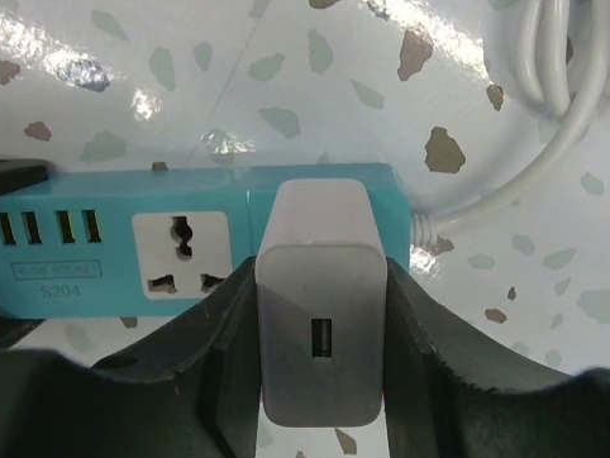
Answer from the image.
From the viewpoint of this shot, is point 60,118 under 100 mm away?
No
what is distance between point 61,232 and point 295,1
Roughly 118 mm
How far is point 295,1 from where the picture was taken?
Roughly 176 mm
In this picture, how far from the camera is point 106,234?
Roughly 179 mm
How do point 281,327 and point 61,232 compare, which is closer to the camera?
Point 281,327
Next, the distance between point 60,118 and point 106,234.
Roughly 55 mm
Kindly provide the distance between point 362,0 and point 329,86.
Roughly 33 mm
